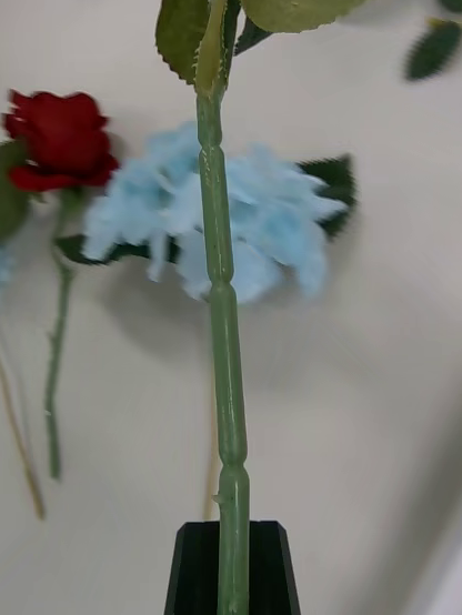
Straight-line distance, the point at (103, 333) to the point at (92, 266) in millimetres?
59 mm

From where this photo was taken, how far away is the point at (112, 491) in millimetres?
312 mm

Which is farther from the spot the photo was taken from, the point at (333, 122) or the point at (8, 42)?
the point at (8, 42)

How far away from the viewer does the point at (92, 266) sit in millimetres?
362 mm

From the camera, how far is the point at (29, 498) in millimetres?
331 mm

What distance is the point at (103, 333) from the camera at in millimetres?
344 mm

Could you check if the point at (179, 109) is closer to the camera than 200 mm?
no

